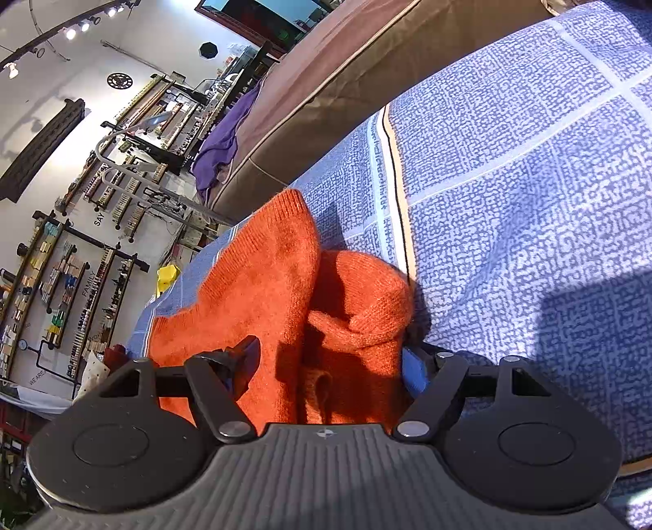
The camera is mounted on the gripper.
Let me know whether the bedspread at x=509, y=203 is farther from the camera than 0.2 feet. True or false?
true
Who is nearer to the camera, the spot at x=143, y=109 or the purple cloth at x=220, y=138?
the purple cloth at x=220, y=138
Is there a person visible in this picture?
No, nobody is visible.
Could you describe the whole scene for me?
A black gripper is at a crumpled orange knitted item lying on a blue-and-white patterned cover. Behind it is a brown padded surface with a purple cloth near its edge. The room is tilted in the view, with a white wall holding racks of small items and a row of lights at the top left.
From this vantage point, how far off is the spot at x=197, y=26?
around 10.7 feet
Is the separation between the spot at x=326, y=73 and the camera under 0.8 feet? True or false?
false
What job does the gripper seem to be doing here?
Handling a piece of clothing or cloth on a bed.
